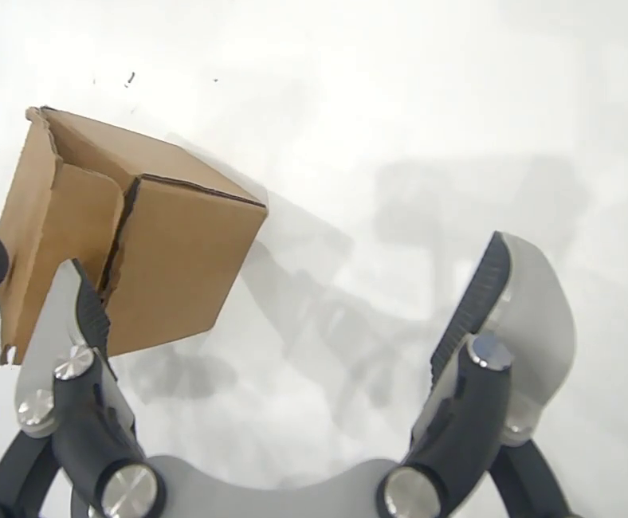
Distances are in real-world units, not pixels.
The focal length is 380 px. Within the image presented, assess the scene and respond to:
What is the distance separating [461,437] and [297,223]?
0.129 m

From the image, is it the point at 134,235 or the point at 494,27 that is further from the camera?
the point at 494,27

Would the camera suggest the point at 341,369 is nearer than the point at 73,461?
No

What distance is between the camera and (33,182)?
11.2 centimetres

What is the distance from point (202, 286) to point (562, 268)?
140 mm

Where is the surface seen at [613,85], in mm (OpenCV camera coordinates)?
(104, -60, 134)

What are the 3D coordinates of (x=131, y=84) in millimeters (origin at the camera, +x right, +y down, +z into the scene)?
(-118, -118, 234)

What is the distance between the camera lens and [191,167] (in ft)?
0.550

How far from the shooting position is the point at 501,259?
0.094m

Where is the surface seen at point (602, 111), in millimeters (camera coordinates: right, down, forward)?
(100, -52, 136)

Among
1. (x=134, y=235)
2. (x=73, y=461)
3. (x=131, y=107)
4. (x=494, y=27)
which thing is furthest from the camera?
(x=131, y=107)

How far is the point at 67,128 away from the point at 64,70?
19.8 centimetres

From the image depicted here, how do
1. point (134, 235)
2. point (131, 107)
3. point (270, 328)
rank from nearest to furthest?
point (134, 235) → point (270, 328) → point (131, 107)

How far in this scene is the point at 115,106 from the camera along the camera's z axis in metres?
0.241

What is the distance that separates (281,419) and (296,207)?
0.343ft

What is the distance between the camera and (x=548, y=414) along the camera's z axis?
0.146 m

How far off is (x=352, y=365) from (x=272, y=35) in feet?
0.550

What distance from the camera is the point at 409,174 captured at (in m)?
0.163

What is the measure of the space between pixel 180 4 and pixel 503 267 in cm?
23.6

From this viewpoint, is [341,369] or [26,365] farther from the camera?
[341,369]

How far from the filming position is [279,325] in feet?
0.624

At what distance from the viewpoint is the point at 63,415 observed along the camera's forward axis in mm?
68

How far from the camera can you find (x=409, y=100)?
16.2 cm
